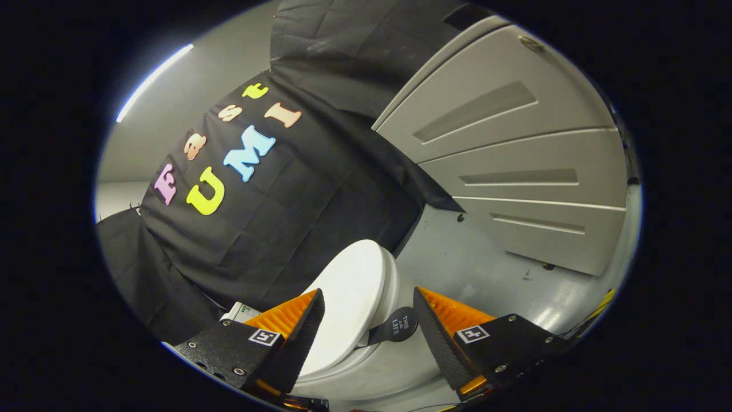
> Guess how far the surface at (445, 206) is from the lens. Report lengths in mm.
995 mm
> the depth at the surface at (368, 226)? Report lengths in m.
1.163 m
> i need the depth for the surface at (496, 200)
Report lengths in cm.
28.0 cm
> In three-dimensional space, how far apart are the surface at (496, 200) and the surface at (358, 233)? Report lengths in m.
0.930 m
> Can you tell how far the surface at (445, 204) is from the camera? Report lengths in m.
1.007 m
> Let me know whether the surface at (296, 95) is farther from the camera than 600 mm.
Yes
